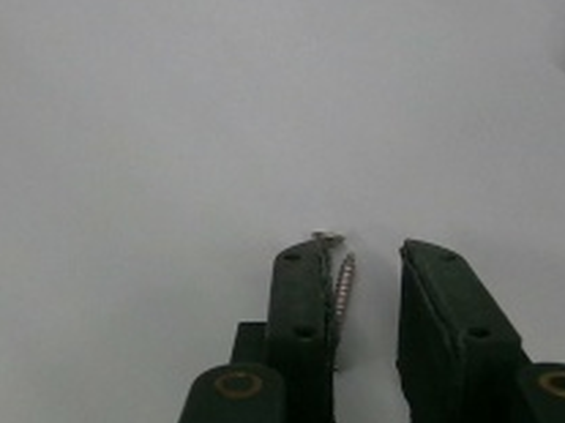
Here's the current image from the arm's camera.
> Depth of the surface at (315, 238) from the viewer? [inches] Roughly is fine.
5 inches
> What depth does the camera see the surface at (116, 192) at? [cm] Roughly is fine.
13 centimetres
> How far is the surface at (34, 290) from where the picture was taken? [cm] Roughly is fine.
13 centimetres
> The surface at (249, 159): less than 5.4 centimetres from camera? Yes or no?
no
